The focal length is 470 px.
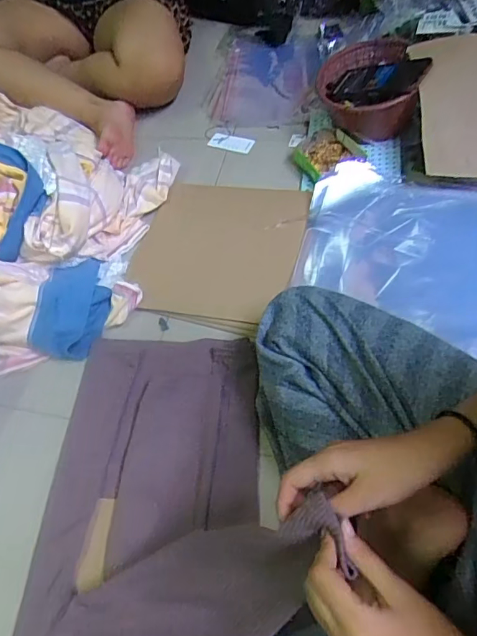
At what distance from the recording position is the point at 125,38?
935 mm

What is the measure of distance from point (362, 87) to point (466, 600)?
751mm

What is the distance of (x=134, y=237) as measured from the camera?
2.635 feet

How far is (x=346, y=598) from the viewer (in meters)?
0.287

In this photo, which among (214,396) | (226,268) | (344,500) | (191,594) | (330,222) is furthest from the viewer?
(226,268)

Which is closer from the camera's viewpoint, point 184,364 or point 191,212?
point 184,364

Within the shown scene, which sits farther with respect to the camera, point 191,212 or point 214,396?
point 191,212

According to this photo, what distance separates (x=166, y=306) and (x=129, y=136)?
0.345 meters

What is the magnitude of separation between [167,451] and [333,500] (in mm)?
307

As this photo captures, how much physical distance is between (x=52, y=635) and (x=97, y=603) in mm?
59

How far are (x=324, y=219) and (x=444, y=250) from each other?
0.184 meters

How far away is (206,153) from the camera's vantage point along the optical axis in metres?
0.910

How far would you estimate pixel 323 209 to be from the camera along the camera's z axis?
0.742m

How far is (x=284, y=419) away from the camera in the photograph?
52.7 centimetres

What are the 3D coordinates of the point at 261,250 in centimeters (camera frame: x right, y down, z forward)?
(4.4, -13.0, 90.5)

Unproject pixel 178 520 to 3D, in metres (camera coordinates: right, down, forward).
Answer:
(-0.068, 0.228, 0.531)

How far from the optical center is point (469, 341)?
60.1 cm

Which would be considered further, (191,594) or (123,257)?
(123,257)

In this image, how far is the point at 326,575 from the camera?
297mm

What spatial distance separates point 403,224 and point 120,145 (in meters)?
0.558

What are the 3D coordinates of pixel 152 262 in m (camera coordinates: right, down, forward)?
(-0.166, -0.107, 0.903)

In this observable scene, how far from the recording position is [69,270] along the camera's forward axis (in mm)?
746

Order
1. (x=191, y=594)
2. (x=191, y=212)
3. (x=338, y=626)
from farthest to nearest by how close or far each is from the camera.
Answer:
(x=191, y=212) → (x=191, y=594) → (x=338, y=626)
